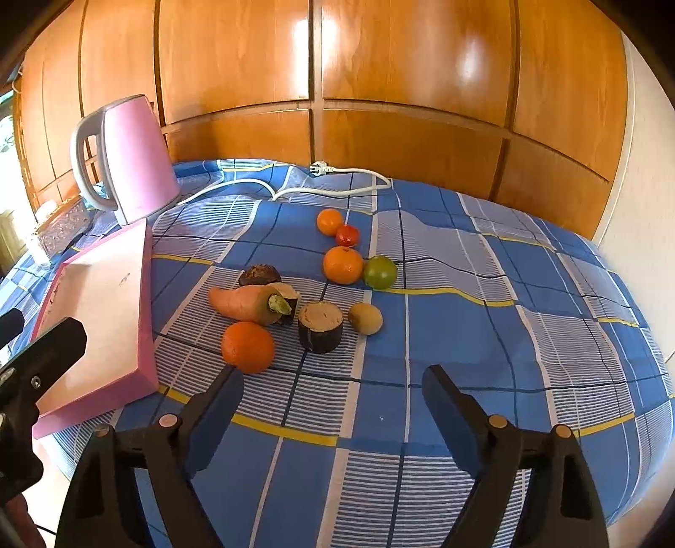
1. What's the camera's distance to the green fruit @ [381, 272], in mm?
241
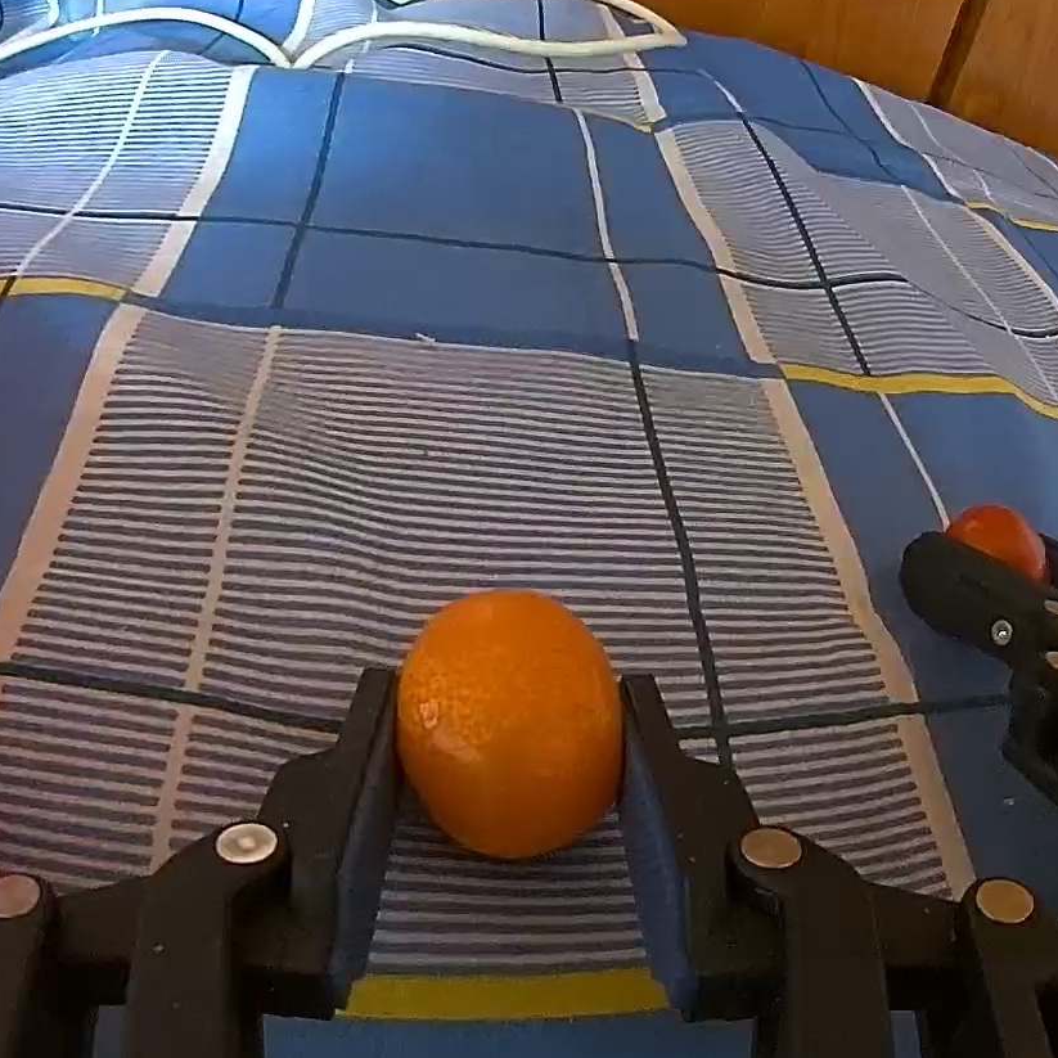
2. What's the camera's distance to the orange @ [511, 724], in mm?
100
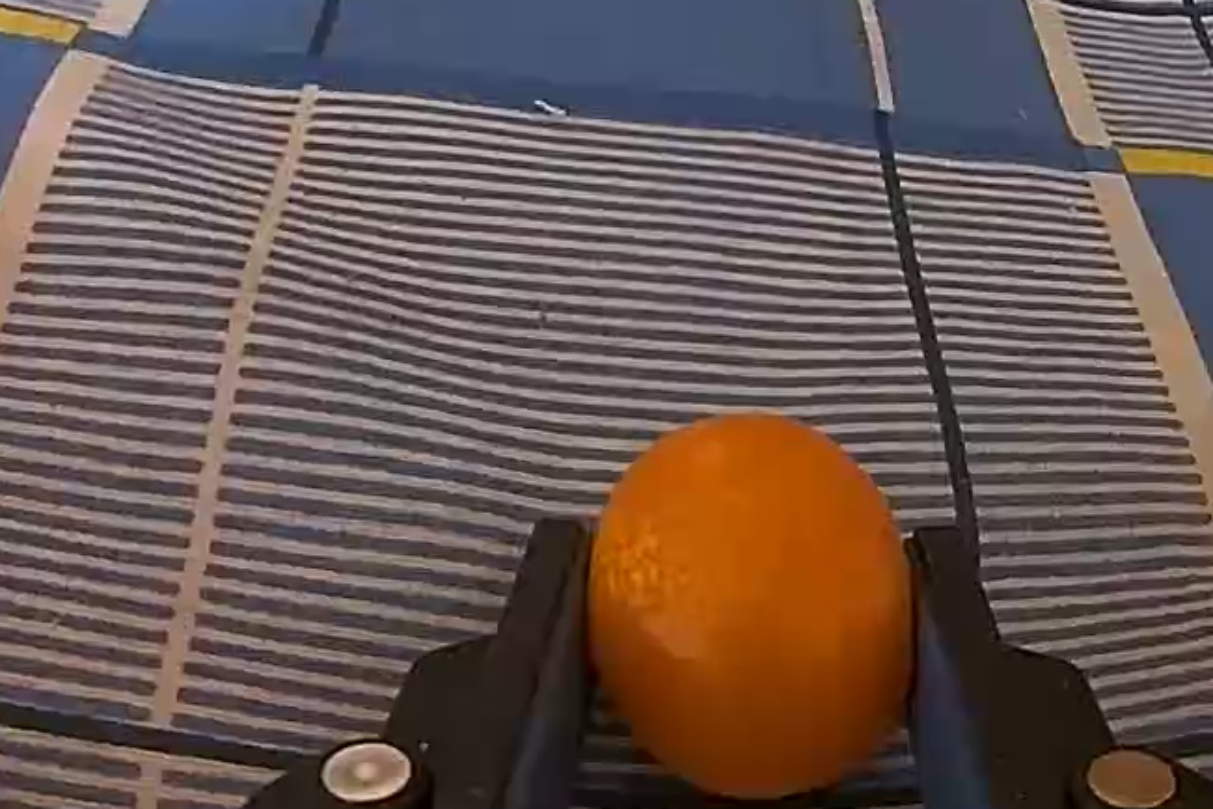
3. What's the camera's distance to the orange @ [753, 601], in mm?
100
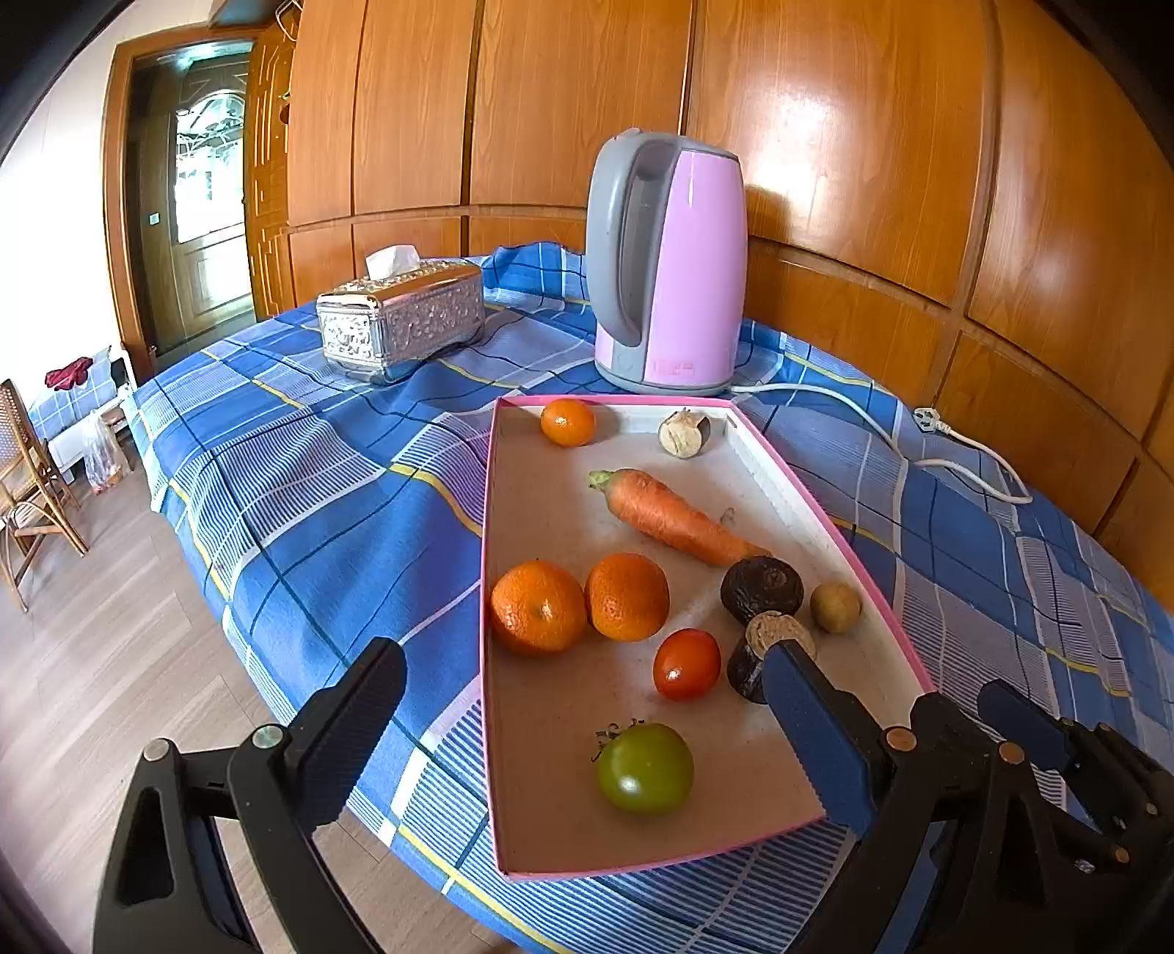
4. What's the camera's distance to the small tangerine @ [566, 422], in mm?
309
